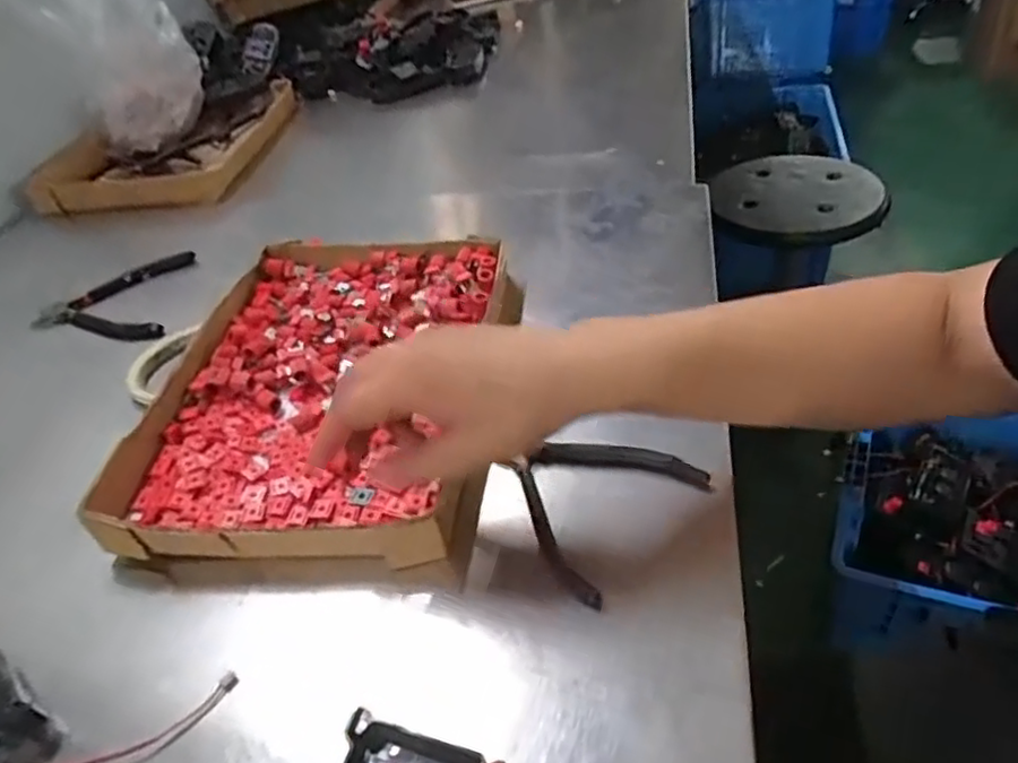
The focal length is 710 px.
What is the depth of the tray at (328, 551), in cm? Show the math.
Edge pixels: (81, 501), (482, 501)
Actual size across the view ≈ 30.4 cm
Size in the image = 482 − 81 = 401 px
Distance from the camera = focal length × actual size ÷ size in the image = 710 × 30.4 ÷ 401 = 53.8 cm
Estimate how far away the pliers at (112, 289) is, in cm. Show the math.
Edge pixels: (32, 322), (195, 262)
Actual size across the view ≈ 16.6 cm
Size in the image = √((195 − 32)² + (322 − 262)²) = 174 px
Distance from the camera = focal length × actual size ÷ size in the image = 710 × 16.6 ÷ 174 = 67.7 cm
